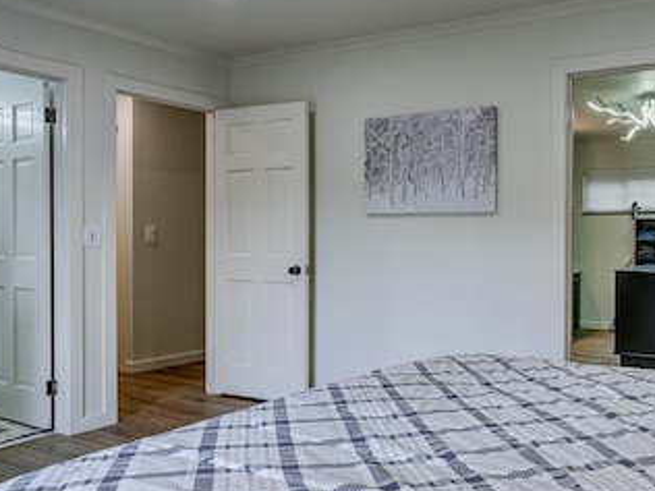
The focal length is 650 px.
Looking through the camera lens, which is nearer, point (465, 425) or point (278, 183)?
point (465, 425)

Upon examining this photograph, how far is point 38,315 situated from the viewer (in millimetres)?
4101

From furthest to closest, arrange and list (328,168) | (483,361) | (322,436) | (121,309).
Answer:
(121,309) > (328,168) > (483,361) > (322,436)

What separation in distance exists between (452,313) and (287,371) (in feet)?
4.12

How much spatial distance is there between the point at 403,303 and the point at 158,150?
2.92 metres

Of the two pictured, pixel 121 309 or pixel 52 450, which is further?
pixel 121 309

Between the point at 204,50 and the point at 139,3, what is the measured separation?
0.97 meters

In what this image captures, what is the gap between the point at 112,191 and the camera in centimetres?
420

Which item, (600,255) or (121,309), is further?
(600,255)

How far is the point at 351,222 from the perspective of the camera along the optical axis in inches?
167

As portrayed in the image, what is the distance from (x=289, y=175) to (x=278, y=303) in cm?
86

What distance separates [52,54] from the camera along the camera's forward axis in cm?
390

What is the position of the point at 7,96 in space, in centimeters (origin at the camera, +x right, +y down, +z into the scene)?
(-193, -92, 438)

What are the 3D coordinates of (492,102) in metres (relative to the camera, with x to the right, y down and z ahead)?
(0.96, -0.83, 3.65)

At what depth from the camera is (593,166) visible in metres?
7.56

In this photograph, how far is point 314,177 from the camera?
4440 millimetres

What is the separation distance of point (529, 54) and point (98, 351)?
10.0ft

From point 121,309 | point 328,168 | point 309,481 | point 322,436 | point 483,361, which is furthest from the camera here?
point 121,309

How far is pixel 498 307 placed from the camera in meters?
3.62

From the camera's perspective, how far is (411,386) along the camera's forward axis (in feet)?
6.52

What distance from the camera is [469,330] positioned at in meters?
3.74

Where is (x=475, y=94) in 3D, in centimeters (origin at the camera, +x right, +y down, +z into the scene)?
(87, -89, 371)

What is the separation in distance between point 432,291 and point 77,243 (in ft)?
6.78
